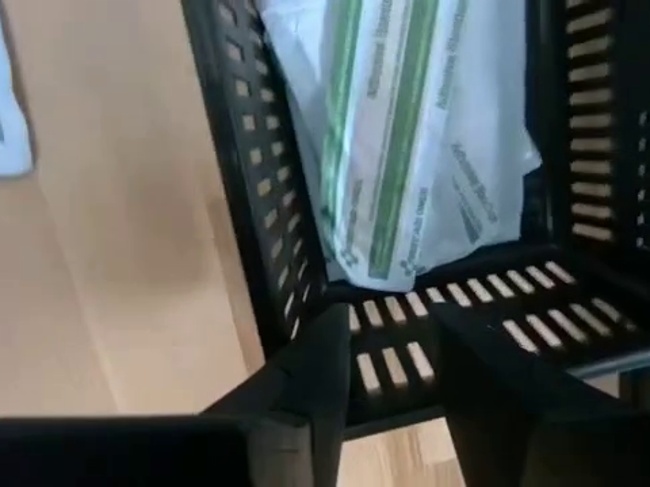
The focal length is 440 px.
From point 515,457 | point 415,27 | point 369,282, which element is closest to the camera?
point 515,457

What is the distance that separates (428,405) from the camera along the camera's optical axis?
95 millimetres

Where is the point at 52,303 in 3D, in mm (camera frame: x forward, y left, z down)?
(131, 79, 17)

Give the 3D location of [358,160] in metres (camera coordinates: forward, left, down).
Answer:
(0.121, -0.009, -0.023)

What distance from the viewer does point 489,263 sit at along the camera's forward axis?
13.7 cm

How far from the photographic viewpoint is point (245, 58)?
10.0cm

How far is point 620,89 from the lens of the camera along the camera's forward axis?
121 mm

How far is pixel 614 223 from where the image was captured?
12.5 cm

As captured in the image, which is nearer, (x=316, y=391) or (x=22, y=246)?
(x=316, y=391)

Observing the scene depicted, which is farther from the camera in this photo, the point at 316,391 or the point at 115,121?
the point at 115,121

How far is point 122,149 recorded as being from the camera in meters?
0.123

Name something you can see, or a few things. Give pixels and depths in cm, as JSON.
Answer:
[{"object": "black slatted basket", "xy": [616, 176], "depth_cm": 12.4}]

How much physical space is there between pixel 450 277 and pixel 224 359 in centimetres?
7.5

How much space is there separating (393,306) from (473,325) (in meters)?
0.043

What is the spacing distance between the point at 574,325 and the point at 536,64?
0.261 feet

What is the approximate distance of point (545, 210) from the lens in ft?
0.456

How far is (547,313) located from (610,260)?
0.029 m

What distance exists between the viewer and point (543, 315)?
0.380 feet
